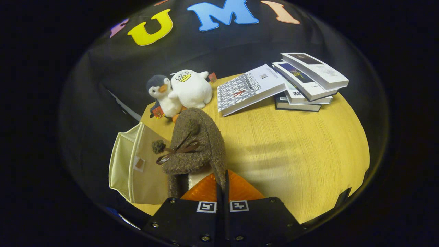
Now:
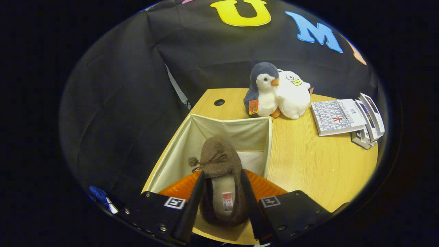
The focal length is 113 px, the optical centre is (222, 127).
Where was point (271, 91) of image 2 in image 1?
[165, 96]
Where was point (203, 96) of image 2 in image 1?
[144, 112]
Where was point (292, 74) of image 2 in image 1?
[181, 73]
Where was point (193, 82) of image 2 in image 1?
[135, 102]
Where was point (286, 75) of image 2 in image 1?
[176, 76]
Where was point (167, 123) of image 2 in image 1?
hidden
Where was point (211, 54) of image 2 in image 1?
[138, 75]
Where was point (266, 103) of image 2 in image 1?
[166, 106]
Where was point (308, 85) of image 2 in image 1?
[203, 74]
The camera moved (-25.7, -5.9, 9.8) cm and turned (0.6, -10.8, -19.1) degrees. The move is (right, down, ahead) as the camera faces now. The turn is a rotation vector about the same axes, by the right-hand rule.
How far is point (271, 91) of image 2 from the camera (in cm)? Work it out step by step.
In image 1: (165, 96)
Lens distortion: too large to triangulate
Depth ~ 32.7 cm
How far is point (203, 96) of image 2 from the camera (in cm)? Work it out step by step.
In image 1: (144, 112)
Lens distortion: too large to triangulate
Depth ~ 70.1 cm
